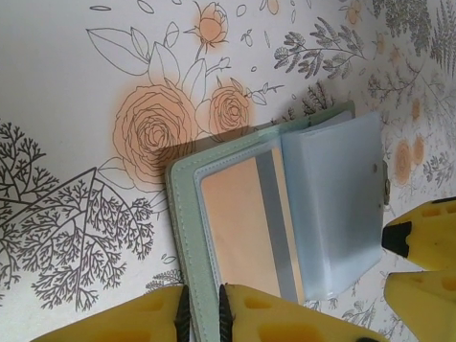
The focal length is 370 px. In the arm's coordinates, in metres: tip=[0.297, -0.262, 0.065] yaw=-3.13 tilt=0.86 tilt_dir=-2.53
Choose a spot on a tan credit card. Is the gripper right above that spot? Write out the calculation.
Tan credit card: pixel (244, 196)
Going straight down, the gripper lands at: (104, 262)
Offset right in the picture ≈ 0.064 m
Offset up in the picture ≈ 0.018 m
Picture right, in the arm's axes = (cos(yaw), sin(yaw)) = (cos(-3.13), sin(-3.13)) = (-1.000, -0.012)
Picture up, in the arm's axes = (-sin(yaw), cos(yaw)) = (0.012, -1.000)
Move = offset right * picture right + offset up * picture up = 0.064 * (-1.000, -0.012) + 0.018 * (0.012, -1.000) = (-0.064, -0.019) m
New position = tip + move = (0.297, -0.262) + (-0.064, -0.019) = (0.233, -0.281) m
Distance to move = sqrt((-0.064)^2 + (-0.019)^2) = 0.067 m
Lined up (within 0.02 m)? 0.067 >= 0.02, so no
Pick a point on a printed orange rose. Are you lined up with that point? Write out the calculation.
Printed orange rose: pixel (157, 129)
Going straight down, the gripper lands at: (104, 262)
Offset right in the picture ≈ 0.023 m
Offset up in the picture ≈ 0.048 m
Picture right, in the arm's axes = (cos(yaw), sin(yaw)) = (cos(-3.13), sin(-3.13)) = (-1.000, -0.012)
Picture up, in the arm's axes = (-sin(yaw), cos(yaw)) = (0.012, -1.000)
Move = offset right * picture right + offset up * picture up = 0.023 * (-1.000, -0.012) + 0.048 * (0.012, -1.000) = (-0.022, -0.048) m
New position = tip + move = (0.297, -0.262) + (-0.022, -0.048) = (0.275, -0.310) m
Distance to move = sqrt((-0.022)^2 + (-0.048)^2) = 0.053 m
Lined up (within 0.02 m)? 0.053 >= 0.02, so no
